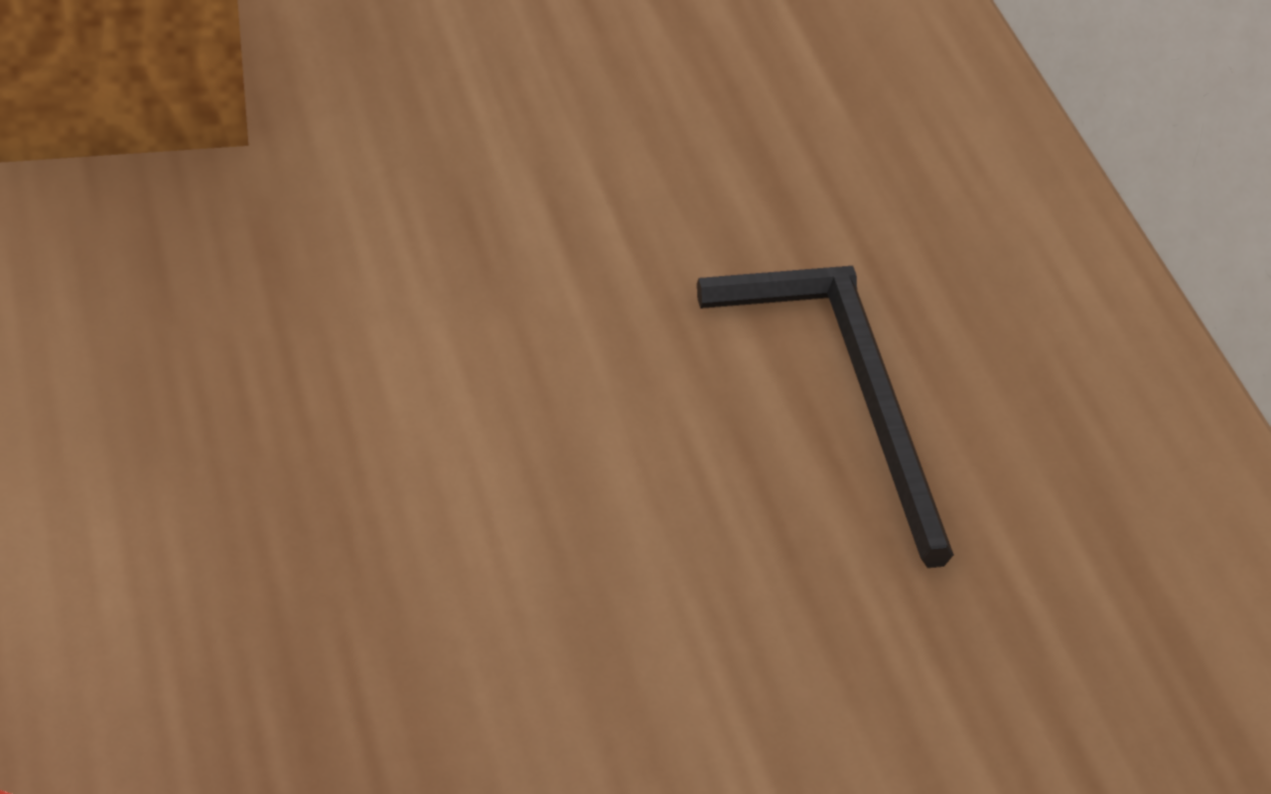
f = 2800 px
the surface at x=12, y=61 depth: 44 cm
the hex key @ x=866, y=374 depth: 41 cm
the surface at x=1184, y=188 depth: 77 cm
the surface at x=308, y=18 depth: 49 cm
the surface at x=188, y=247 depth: 44 cm
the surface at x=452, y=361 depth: 42 cm
